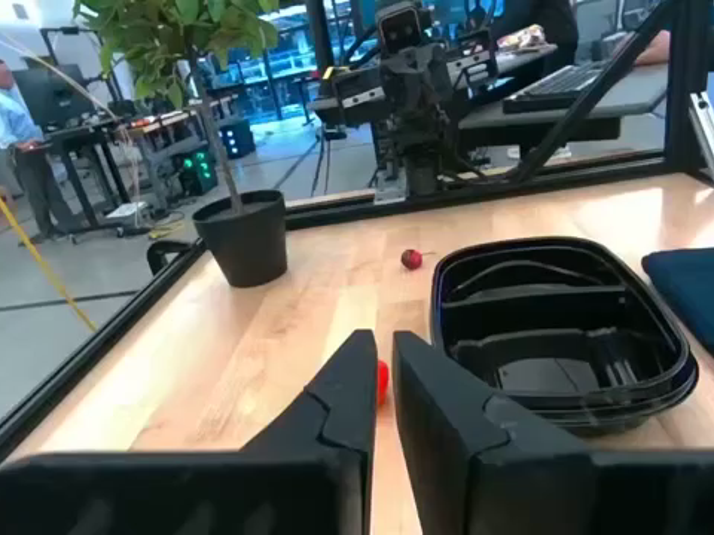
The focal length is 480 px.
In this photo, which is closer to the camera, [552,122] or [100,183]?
[552,122]

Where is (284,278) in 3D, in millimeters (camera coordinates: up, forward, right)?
(-15, 616, -93)

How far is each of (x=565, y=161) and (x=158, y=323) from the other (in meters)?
0.663

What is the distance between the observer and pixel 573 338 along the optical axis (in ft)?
1.271

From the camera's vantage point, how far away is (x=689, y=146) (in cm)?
67.5

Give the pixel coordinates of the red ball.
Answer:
(381,381)

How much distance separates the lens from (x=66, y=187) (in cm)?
491.3

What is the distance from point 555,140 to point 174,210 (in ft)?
15.228

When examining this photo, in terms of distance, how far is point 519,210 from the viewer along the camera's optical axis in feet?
2.228

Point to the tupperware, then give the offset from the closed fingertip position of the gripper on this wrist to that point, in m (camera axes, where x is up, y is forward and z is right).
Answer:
[563, 335], offset (-0.035, 0.282, 0.159)

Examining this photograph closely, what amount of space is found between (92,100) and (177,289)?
455.3 cm

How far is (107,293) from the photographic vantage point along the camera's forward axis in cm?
310.0

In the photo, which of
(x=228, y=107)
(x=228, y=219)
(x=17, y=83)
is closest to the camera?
(x=228, y=219)

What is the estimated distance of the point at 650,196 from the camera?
24.96 inches

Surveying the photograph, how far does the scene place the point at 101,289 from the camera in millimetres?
3181

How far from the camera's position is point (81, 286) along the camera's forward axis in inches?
130.53

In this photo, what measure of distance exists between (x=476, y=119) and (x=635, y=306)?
0.735m

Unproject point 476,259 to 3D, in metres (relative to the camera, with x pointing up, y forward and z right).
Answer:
(0.008, 0.465, 0.114)

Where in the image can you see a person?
(8, 103)

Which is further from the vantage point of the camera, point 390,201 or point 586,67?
point 586,67
